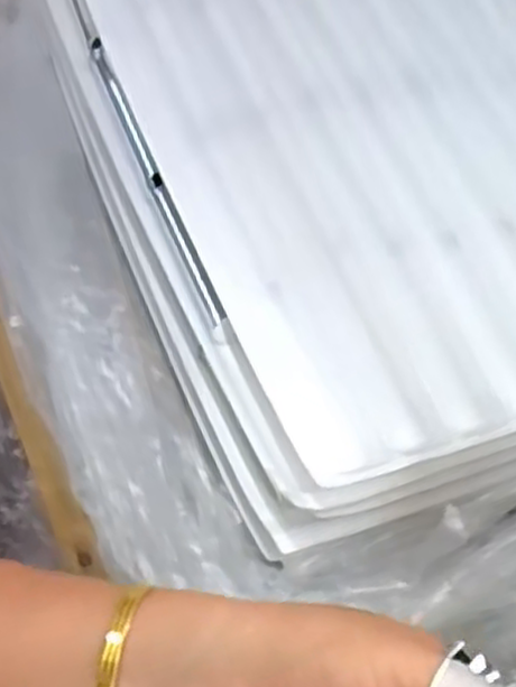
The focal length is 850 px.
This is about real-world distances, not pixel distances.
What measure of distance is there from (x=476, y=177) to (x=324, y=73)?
0.321 ft

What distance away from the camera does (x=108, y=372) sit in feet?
1.42

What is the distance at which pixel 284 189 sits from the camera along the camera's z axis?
1.478ft

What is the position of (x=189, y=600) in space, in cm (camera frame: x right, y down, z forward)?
(-2.4, 9.0, 29.0)

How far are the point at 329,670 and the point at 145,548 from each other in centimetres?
16.2

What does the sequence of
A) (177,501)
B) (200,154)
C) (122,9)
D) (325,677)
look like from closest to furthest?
1. (325,677)
2. (177,501)
3. (200,154)
4. (122,9)

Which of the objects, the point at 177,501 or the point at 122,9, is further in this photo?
the point at 122,9

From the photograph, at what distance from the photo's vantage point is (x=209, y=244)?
17.30 inches

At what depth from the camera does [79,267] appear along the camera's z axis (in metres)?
0.46

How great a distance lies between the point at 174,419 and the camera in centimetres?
44.5

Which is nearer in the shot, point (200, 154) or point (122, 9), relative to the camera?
point (200, 154)

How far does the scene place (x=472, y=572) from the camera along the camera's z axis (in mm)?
382

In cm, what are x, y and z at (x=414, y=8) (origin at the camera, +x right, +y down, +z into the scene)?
(9.0, -18.2, 52.7)

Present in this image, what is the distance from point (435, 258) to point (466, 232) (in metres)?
0.02

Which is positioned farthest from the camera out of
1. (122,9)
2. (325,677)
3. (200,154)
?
(122,9)

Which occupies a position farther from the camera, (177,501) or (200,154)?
(200,154)

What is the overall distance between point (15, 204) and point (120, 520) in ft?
0.65

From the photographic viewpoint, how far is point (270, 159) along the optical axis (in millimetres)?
459

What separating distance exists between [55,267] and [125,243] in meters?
0.04

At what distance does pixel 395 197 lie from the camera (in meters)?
0.45

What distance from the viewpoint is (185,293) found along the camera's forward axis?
0.43 meters

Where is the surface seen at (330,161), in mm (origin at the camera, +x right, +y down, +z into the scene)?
(38, -88, 461)

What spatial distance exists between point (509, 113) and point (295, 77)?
0.12 meters
